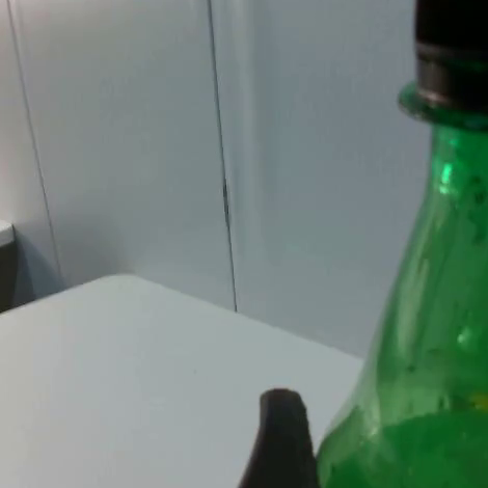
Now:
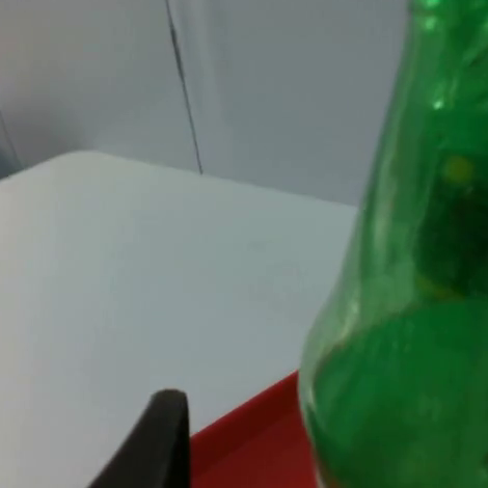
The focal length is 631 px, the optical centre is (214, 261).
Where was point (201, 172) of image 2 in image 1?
[236, 310]
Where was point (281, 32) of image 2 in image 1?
[323, 201]
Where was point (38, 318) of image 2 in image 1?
[76, 447]
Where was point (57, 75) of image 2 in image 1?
[111, 205]
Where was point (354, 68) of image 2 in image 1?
[387, 241]
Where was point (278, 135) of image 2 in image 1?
[313, 287]
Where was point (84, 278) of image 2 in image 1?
[121, 409]
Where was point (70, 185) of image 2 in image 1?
[111, 308]
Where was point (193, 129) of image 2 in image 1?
[233, 270]
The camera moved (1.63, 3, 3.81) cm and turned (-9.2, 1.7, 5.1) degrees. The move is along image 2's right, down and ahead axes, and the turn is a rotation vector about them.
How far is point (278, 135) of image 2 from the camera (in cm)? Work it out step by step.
Same point in image 1: (313, 287)
Lens distortion: small
With the camera's turn undone = (313, 287) rotated by (9.2, -1.7, -5.1) degrees = (292, 177)
Disparity in y = 177 - 135 = 42 px
Pixels from centre = 177 - 261 = -84 px
Depth = (focal length * move down - pixels from centre * move ahead) / disparity = (631 * 3 - (-84) * 3.81) / 42 = (1893 - (-320.04)) / 42 = 2213.04 / 42 = 52.7 cm
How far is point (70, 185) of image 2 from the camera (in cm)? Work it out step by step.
Same point in image 1: (111, 308)
Lens distortion: small
With the camera's turn undone = (111, 308) rotated by (9.2, -1.7, -5.1) degrees = (92, 216)
Disparity in y = 216 - 185 = 31 px
Pixels from centre = 216 - 261 = -45 px
Depth = (focal length * move down - pixels from centre * move ahead) / disparity = (631 * 3 - (-45) * 3.81) / 31 = (1893 - (-171.45)) / 31 = 2064.45 / 31 = 66.6 cm
